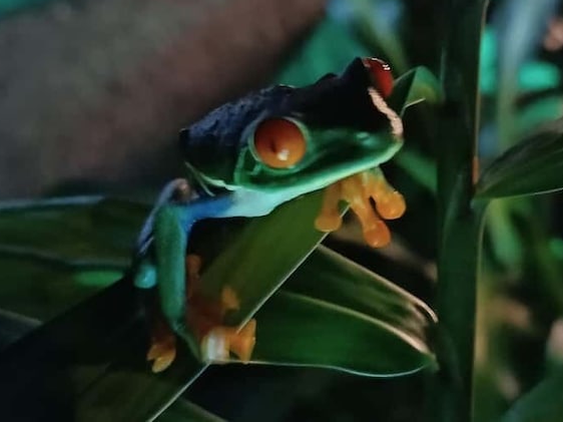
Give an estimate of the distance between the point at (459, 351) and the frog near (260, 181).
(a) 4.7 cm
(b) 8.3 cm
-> a
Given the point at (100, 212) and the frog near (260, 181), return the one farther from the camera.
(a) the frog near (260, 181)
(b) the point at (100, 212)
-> b
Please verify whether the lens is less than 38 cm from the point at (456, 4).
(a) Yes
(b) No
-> a
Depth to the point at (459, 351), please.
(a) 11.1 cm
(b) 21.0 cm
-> b
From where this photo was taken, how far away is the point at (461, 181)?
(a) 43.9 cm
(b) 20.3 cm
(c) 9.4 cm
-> b
